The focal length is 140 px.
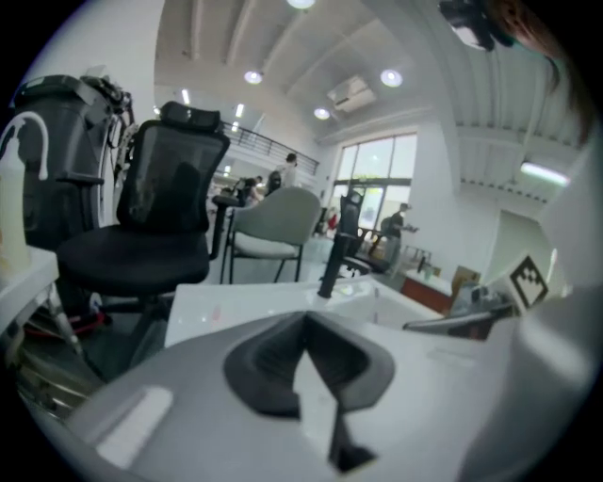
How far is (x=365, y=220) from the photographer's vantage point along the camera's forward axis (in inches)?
188.35

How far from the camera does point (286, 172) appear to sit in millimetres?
2052

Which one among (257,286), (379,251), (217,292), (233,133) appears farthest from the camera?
(233,133)

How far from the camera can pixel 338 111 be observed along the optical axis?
14.622 ft

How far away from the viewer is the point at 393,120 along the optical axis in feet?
11.474

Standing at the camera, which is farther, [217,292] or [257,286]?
[257,286]

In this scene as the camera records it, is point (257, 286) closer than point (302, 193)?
Yes

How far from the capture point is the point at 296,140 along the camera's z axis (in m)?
5.696

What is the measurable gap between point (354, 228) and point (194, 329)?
147.5cm

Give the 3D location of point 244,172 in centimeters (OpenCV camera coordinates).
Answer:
(-232.7, -274.9, 506.6)

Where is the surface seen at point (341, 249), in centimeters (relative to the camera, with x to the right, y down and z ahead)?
(9.7, 1.8, 35.6)

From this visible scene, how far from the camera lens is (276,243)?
100.1cm

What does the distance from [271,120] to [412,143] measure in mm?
5451

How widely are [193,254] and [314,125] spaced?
25.749 ft

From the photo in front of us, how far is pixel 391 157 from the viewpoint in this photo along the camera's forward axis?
160.53 inches

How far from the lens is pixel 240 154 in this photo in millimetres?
4707

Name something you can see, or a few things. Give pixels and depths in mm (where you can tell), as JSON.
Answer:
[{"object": "grey chair", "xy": [274, 227], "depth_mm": 656}, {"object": "black office chair", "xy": [152, 221]}]

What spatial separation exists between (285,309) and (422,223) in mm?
4193
